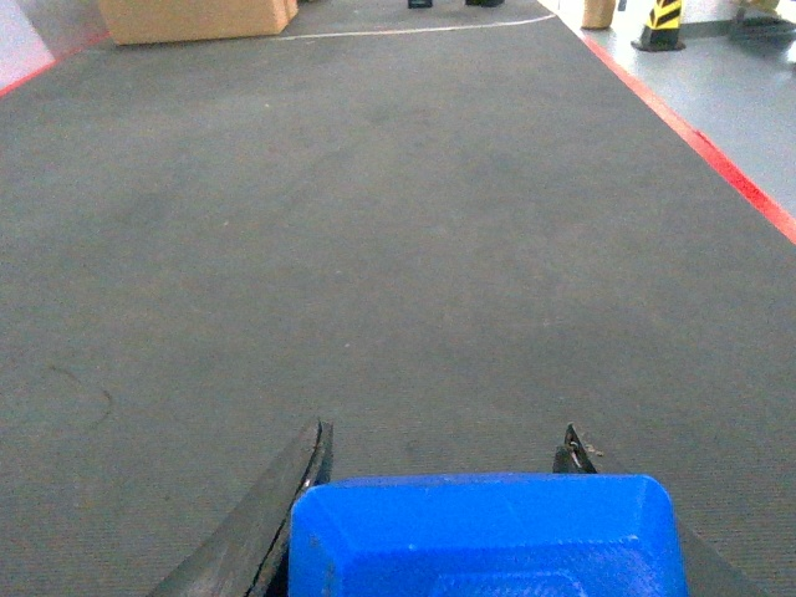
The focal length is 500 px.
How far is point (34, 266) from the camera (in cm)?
55.6
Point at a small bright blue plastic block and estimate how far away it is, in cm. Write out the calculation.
Pixel: (460, 535)
Opposite edges: (291, 535), (675, 535)
Span in pixels = 675 - 291 = 384 px
Actual span ≈ 4.6 cm
Distance from the camera = focal length · actual span / span in pixels = 500 · 4.6 / 384 = 6.0 cm
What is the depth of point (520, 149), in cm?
71.0
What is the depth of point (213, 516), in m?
0.321
